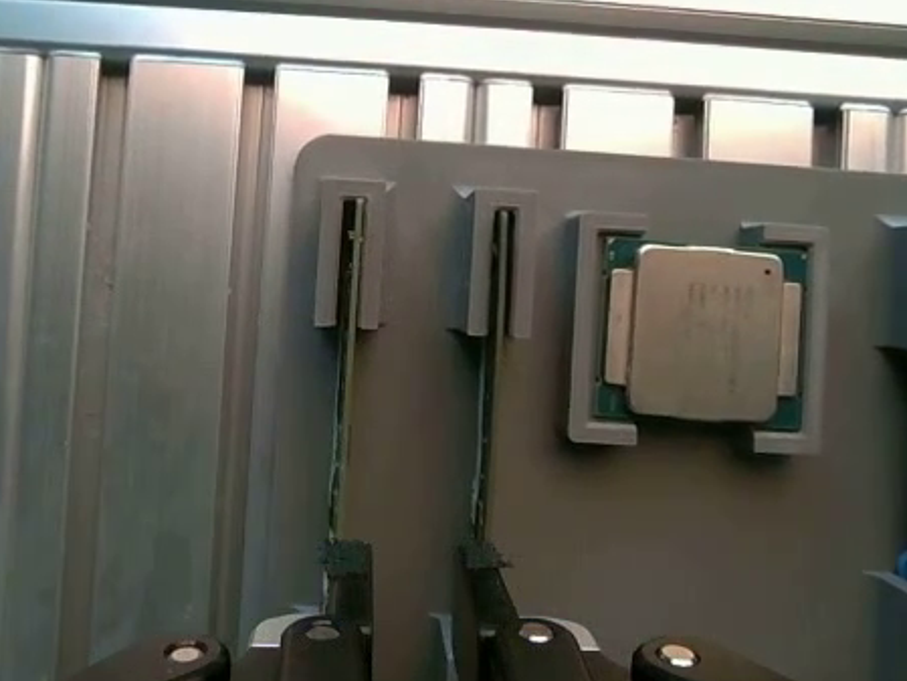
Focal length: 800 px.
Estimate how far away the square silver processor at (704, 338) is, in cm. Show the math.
Real size: about 4.2 cm
Edge pixels: (700, 418), (710, 249)
Apparent size = sqrt((710 - 700)^2 + (418 - 249)^2) = 169 px
Depth = focal length * real size / apparent size = 800 * 4.2 / 169 = 19.9 cm
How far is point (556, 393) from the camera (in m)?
0.21
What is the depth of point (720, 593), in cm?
20.9
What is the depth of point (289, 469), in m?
0.21
